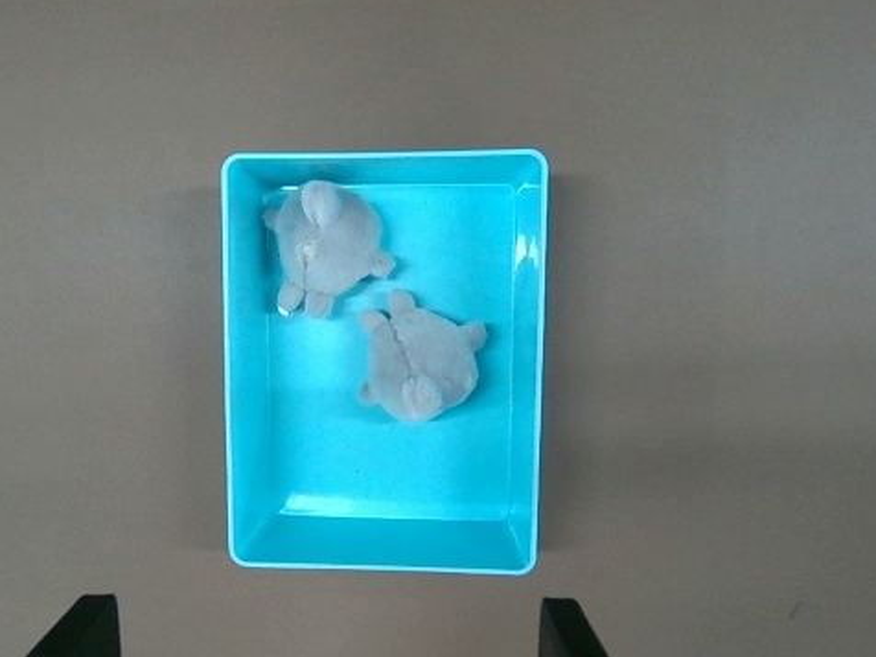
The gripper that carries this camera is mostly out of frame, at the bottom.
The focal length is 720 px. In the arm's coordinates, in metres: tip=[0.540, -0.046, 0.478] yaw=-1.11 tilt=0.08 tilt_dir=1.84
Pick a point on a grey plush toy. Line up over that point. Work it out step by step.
Grey plush toy: at (424, 370)
Where the gripper would land: (400, 409)
Offset right in the picture ~ 0.020 m
Offset up in the picture ~ 0.031 m
Picture right, in the arm's axes = (cos(yaw), sin(yaw)) = (cos(-1.11), sin(-1.11)) = (0.445, -0.896)
Picture up, in the arm's axes = (-sin(yaw), cos(yaw)) = (0.896, 0.445)
Move = offset right * picture right + offset up * picture up = 0.020 * (0.445, -0.896) + 0.031 * (0.896, 0.445) = (0.037, -0.004) m
Goal = tip + move = (0.540, -0.046) + (0.037, -0.004) = (0.577, -0.050) m
Distance to move = sqrt(0.037**2 + (-0.004)**2) = 0.037 m
Lined up to begin with (within 0.02 m)? 0.037 >= 0.02, so no
